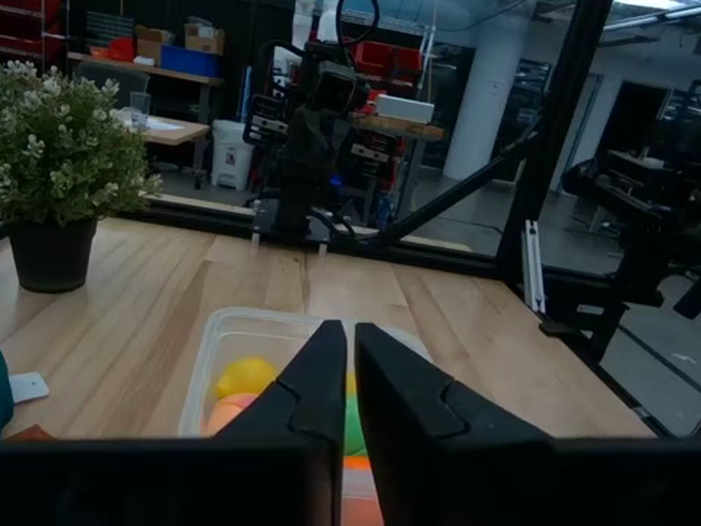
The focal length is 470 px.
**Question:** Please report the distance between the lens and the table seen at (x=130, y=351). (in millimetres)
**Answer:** 407 millimeters

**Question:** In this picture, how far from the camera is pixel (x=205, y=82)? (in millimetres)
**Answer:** 4081 millimeters

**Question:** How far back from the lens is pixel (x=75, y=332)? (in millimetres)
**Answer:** 414 millimeters

